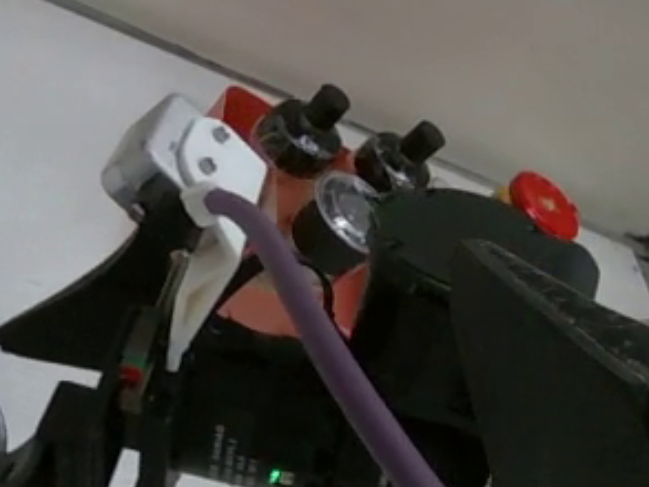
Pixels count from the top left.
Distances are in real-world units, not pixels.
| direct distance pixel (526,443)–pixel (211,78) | 66.9 centimetres |
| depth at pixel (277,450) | 29.1 centimetres |
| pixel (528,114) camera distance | 90.1 centimetres |
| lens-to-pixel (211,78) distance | 75.4 centimetres |
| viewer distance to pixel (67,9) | 69.5 centimetres |
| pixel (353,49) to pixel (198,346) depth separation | 50.7 centimetres |
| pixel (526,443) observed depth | 11.9 centimetres |
